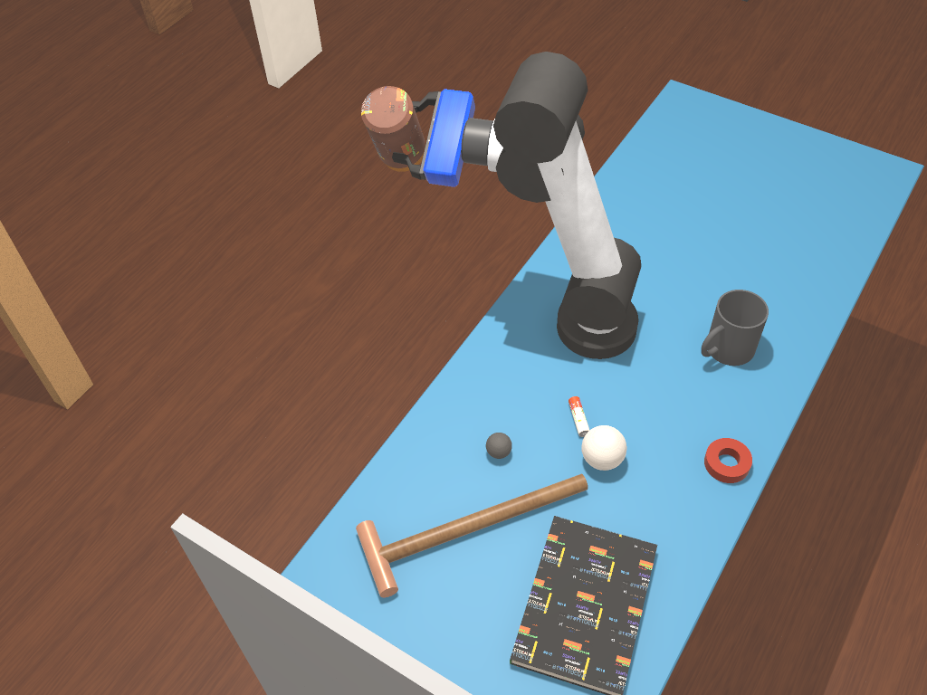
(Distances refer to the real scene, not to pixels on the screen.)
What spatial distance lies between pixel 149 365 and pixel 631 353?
1.534 m

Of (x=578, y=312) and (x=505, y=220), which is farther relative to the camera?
(x=505, y=220)

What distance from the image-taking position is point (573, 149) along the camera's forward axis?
1316 mm

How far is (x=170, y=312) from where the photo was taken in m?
2.738

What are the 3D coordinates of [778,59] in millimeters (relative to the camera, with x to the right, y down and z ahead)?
(1099, -1008, 3374)

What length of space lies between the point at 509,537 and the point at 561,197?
49.1 centimetres

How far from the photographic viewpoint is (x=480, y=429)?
59.23 inches

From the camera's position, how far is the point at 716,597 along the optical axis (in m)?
2.178

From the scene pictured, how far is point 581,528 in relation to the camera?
1376 millimetres

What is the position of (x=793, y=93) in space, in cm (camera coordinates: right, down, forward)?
(111.3, -85.7, 325.7)

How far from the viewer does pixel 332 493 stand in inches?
93.22

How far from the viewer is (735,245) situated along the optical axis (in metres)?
1.728

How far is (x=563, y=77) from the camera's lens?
127.1 cm

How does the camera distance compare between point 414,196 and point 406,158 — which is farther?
point 414,196

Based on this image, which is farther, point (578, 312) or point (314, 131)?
point (314, 131)

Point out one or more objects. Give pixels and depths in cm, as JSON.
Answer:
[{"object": "ball", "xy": [604, 447], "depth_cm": 140.6}, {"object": "battery", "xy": [578, 415], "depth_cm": 149.3}]

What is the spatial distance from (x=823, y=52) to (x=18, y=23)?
2952mm

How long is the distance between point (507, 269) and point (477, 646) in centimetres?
164.0
